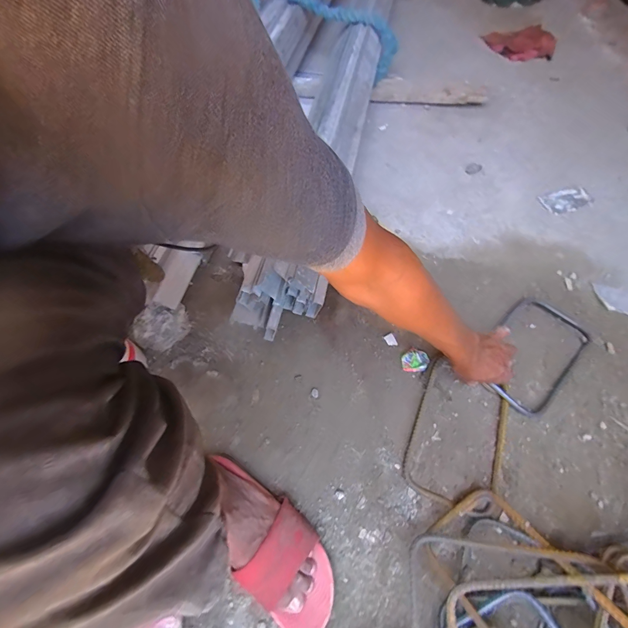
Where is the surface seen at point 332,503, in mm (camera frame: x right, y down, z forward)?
(30, 302, 533)

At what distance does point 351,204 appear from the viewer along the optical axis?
0.263 m

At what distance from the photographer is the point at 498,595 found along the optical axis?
42.1 cm

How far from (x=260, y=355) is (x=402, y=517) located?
0.366 metres

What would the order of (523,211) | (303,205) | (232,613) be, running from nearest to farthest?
(303,205)
(232,613)
(523,211)

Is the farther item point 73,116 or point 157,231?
point 157,231

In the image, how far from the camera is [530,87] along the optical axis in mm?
1189

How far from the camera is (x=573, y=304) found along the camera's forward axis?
71.9 centimetres

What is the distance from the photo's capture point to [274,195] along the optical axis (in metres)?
0.215

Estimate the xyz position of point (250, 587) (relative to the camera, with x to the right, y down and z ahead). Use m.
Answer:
(-0.082, 0.355, 0.435)

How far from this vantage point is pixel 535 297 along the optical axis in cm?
72.3

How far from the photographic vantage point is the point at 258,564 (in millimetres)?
442

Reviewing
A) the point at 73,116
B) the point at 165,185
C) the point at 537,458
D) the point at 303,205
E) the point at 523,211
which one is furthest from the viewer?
the point at 523,211

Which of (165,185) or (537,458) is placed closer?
(165,185)

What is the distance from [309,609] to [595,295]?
79.8 cm

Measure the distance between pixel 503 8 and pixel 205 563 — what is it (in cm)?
244.8

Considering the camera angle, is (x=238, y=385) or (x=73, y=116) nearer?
(x=73, y=116)

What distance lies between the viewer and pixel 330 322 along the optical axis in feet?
2.279

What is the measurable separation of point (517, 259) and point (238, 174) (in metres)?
0.772

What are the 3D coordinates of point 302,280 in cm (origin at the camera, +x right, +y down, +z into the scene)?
(-2.1, -6.0, 59.8)

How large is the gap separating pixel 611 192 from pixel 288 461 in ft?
3.394

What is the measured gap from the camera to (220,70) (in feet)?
0.477

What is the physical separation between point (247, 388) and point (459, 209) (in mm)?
685
